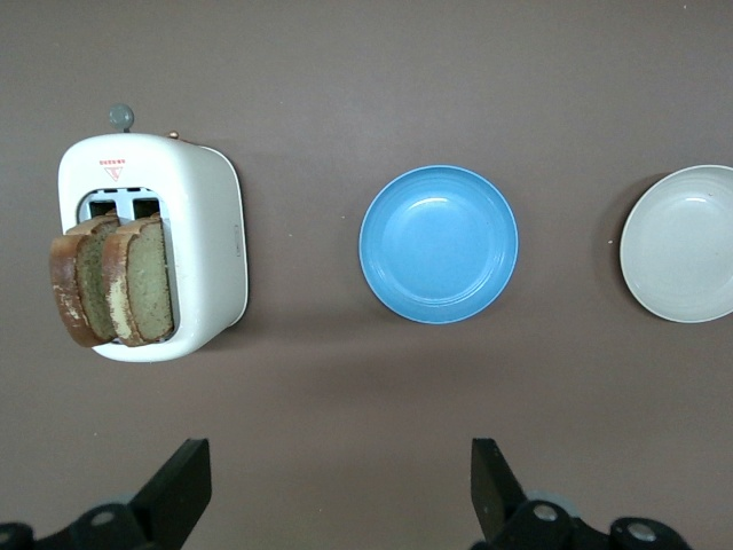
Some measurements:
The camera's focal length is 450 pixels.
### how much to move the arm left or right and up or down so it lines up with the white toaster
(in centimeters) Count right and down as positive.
[-15.4, -8.7]

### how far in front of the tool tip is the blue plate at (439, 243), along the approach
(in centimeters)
41.5

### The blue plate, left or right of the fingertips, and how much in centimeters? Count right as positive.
9.8

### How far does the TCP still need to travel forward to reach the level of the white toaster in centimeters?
27.7

